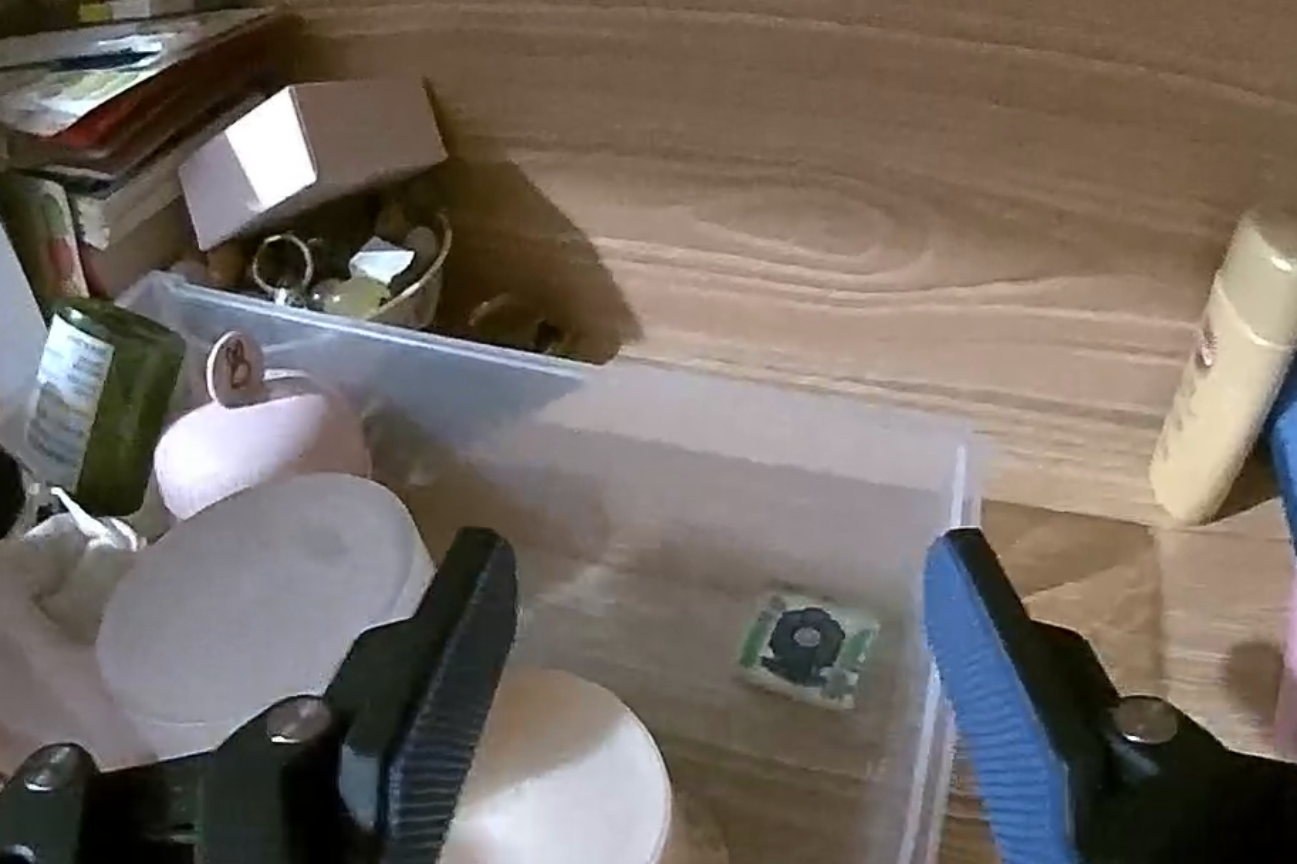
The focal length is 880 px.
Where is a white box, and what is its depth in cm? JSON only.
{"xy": [318, 151], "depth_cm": 25.3}
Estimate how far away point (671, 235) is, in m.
0.31
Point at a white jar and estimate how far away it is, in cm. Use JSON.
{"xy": [262, 613], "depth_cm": 12.5}
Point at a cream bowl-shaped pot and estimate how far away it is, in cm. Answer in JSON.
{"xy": [574, 854], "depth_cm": 12.0}
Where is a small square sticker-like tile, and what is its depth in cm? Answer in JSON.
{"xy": [809, 648], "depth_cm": 21.9}
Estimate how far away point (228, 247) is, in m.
0.28
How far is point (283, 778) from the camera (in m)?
0.06
